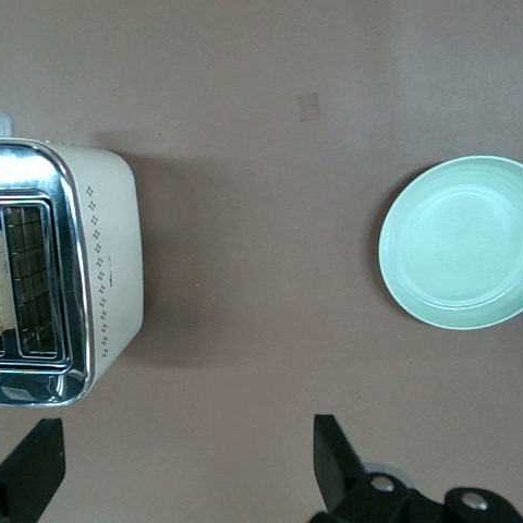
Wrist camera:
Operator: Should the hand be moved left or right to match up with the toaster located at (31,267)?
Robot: Left.
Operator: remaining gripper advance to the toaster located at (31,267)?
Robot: Something like 8.9 inches.
